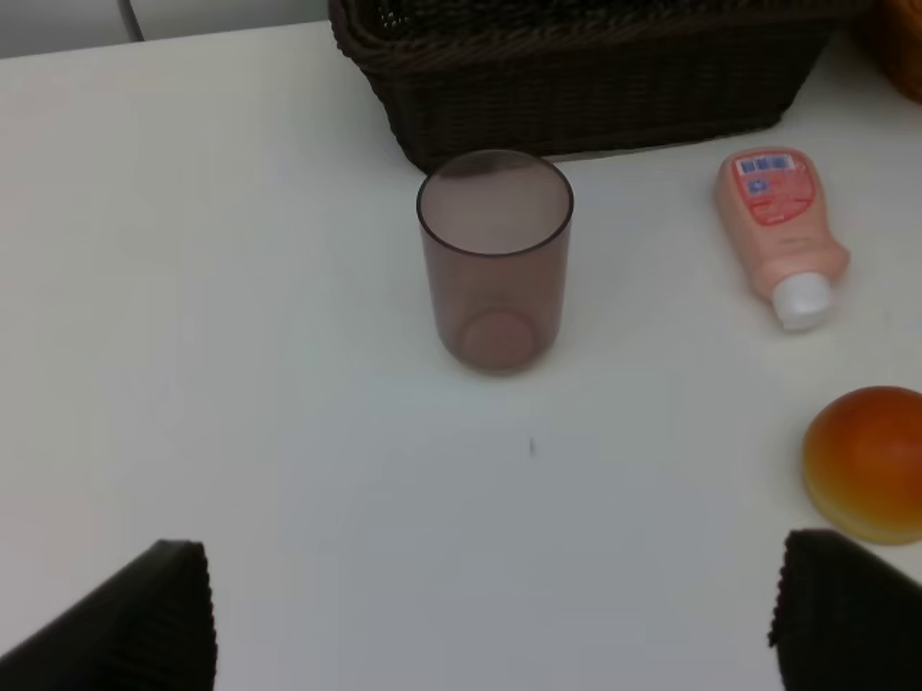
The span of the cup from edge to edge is 6.2 centimeters.
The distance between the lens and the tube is 44.3 centimeters.
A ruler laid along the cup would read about 10.7 centimeters.
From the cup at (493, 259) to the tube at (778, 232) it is 17.1 centimeters.
